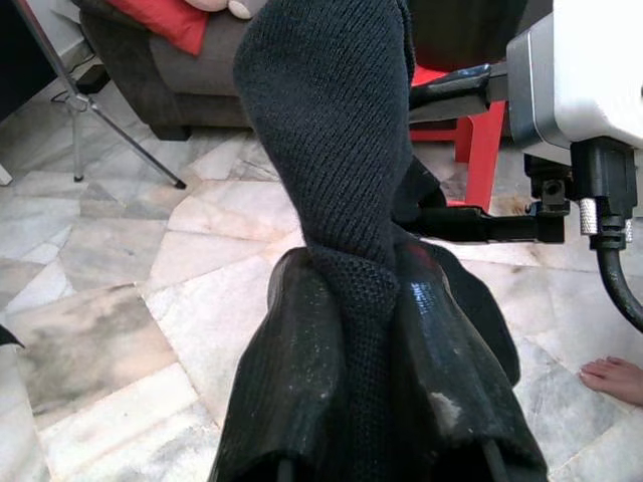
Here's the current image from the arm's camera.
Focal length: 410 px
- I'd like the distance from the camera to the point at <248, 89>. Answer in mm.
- About 87 mm
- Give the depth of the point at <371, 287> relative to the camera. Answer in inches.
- About 2.7 in
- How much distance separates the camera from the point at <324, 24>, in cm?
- About 7.9 cm
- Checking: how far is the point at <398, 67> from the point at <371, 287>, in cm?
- About 4.5 cm
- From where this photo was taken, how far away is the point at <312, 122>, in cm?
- About 8.0 cm
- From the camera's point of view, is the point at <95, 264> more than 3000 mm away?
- No
